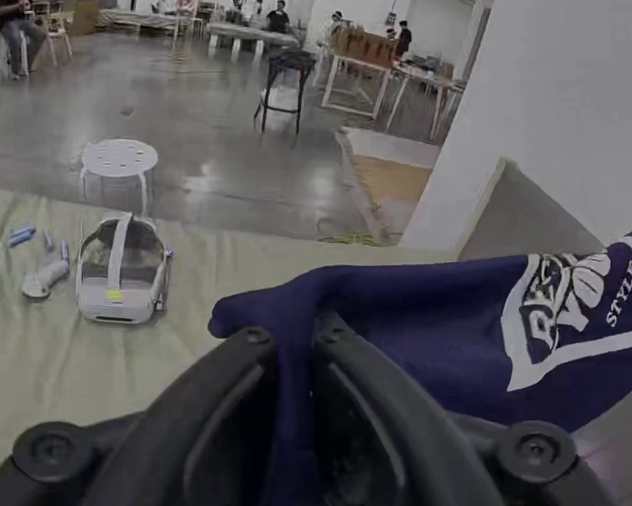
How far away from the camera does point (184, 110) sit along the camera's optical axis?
2.794 m

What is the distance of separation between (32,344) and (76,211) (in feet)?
1.480

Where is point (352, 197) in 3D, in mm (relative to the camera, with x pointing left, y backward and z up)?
(-263, -2342, 391)

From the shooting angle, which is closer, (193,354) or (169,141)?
(193,354)

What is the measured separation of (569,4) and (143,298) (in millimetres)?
1392

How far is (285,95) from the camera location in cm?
272.0

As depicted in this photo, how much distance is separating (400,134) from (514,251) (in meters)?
3.322

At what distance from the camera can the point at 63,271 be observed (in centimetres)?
63.6

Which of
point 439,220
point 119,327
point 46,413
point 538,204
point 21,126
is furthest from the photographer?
point 21,126

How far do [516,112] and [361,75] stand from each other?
4520 millimetres

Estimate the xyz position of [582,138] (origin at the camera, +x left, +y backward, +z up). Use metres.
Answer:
(-0.734, -0.690, 0.259)

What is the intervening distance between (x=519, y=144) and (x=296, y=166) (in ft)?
5.934

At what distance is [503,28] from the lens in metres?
0.937

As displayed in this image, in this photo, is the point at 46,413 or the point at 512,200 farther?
the point at 512,200

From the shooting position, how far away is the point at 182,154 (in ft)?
7.177

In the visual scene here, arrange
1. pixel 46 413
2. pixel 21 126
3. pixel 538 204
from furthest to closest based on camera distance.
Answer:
pixel 21 126, pixel 538 204, pixel 46 413

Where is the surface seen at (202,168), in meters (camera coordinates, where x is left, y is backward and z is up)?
(0.773, -2.123, 0.551)

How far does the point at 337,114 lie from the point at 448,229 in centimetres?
298.0

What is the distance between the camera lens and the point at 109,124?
223.2cm

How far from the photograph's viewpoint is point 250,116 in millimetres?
3068

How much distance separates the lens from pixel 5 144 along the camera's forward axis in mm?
1629

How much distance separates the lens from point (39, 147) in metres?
1.740

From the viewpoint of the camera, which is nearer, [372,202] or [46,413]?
[46,413]
